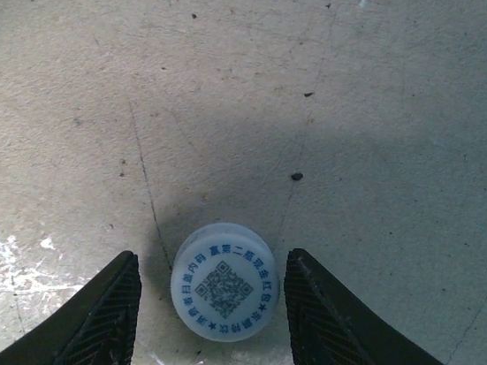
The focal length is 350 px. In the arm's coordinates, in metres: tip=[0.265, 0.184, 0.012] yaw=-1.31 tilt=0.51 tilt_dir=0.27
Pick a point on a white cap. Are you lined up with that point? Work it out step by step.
White cap: at (225, 281)
Spot straight below the gripper: (213, 268)
Gap right in the picture ≈ 0.003 m
Gap up in the picture ≈ -0.003 m
Picture right, in the arm's axes = (cos(yaw), sin(yaw)) = (cos(-1.31), sin(-1.31)) = (0.258, -0.966)
Picture up, in the arm's axes = (-sin(yaw), cos(yaw)) = (0.966, 0.258)
Move = gap right × picture right + gap up × picture up = 0.003 × (0.258, -0.966) + (-0.003) × (0.966, 0.258) = (-0.002, -0.004) m
Goal = tip + move = (0.265, 0.184) + (-0.002, -0.004) = (0.263, 0.180) m
Distance to move = √((-0.002)² + (-0.004)²) = 0.004 m
Lined up (within 0.02 m)? 0.004 < 0.02, so yes
